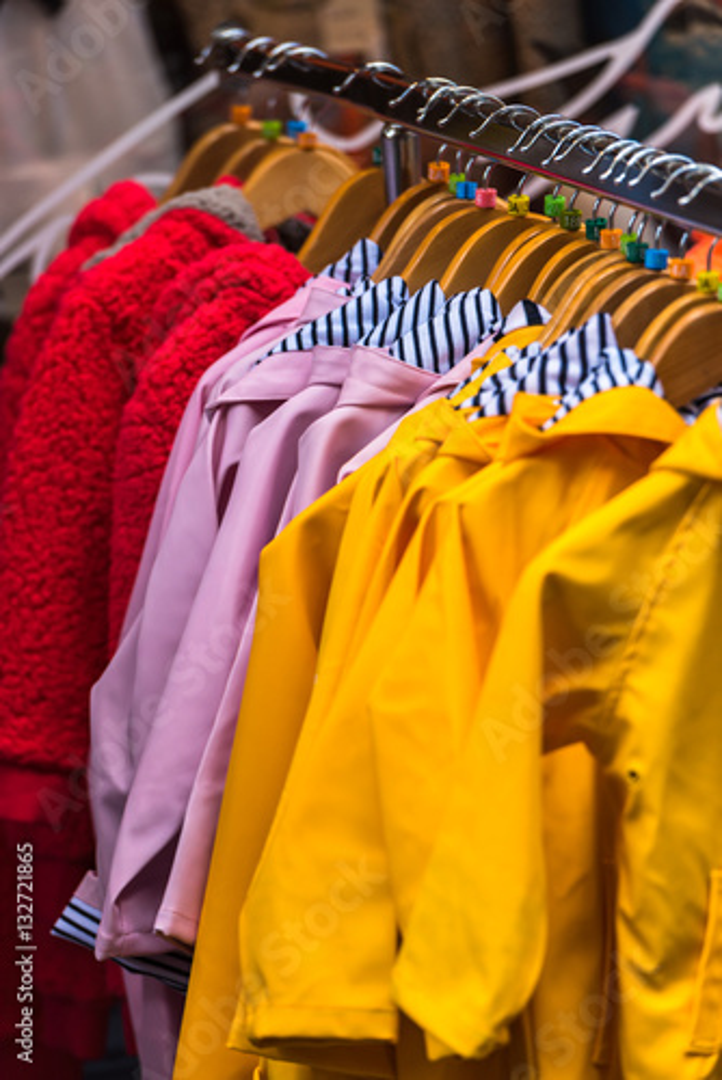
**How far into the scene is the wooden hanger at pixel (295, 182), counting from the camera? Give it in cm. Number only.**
206.0

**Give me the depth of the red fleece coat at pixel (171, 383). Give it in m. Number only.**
1.739

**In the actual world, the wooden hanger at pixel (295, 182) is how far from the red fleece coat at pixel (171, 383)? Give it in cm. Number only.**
39.8

